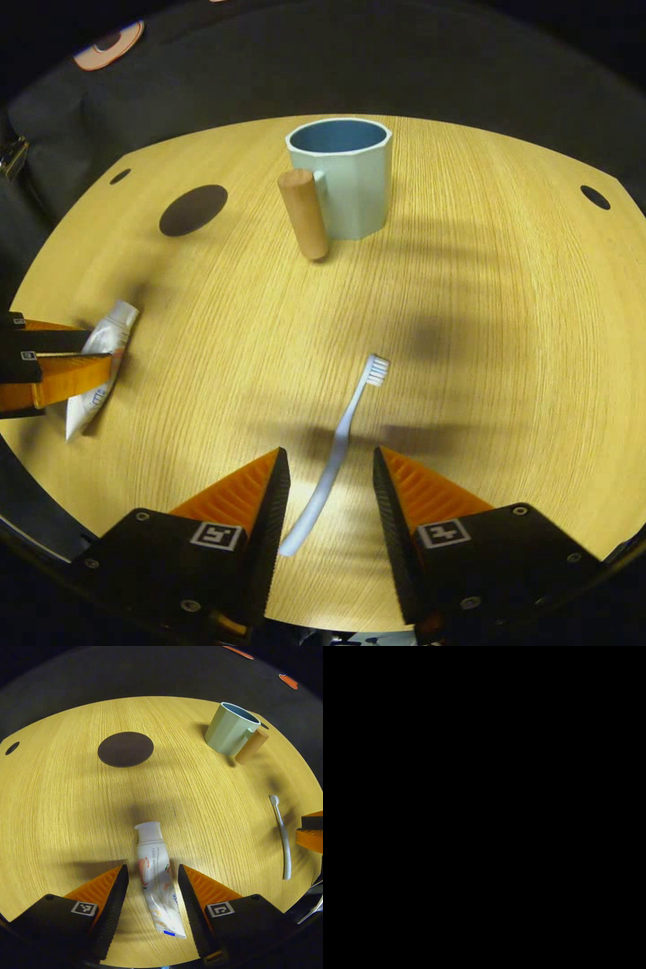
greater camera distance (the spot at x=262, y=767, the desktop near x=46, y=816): the spot at x=262, y=767
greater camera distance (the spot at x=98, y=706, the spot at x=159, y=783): the spot at x=98, y=706
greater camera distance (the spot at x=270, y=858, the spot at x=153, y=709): the spot at x=153, y=709
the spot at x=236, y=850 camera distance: 18.3 centimetres
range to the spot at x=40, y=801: 17.9 centimetres
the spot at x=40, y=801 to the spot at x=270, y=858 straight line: 41.2 centimetres
